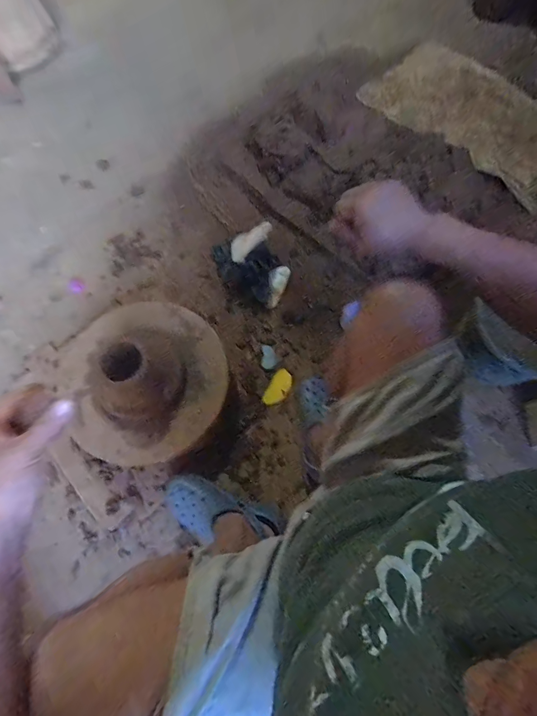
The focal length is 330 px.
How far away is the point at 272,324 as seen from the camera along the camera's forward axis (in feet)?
3.160

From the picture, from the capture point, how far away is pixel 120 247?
1.043 meters

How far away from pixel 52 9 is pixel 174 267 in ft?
3.634

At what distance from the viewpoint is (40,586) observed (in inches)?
29.46

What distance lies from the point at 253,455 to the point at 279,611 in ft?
1.481

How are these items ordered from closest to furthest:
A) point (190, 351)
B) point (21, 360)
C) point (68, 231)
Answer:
point (190, 351) < point (21, 360) < point (68, 231)

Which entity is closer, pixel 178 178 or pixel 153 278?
pixel 153 278

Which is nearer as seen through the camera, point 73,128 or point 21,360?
point 21,360

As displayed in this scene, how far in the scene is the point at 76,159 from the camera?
1163mm

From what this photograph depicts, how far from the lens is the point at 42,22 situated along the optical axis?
4.062 ft

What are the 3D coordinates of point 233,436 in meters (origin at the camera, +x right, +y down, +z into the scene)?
(-0.091, 0.203, 0.848)

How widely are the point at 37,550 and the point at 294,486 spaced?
0.625 m

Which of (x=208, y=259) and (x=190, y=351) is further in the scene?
(x=208, y=259)

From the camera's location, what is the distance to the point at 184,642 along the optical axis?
0.345 m

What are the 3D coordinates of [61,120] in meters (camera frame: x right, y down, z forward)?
(-0.743, -0.854, 1.172)

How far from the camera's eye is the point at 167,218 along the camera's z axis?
3.527ft

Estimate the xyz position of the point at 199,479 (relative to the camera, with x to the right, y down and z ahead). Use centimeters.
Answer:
(-16.2, 28.7, 77.3)

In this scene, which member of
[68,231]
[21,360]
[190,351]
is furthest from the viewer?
[68,231]

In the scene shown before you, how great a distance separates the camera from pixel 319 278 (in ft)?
3.504

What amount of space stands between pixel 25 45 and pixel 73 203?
2.501 feet

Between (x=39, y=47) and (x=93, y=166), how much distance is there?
61.6 centimetres

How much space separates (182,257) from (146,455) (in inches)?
23.95

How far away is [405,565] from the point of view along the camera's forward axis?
0.883 ft
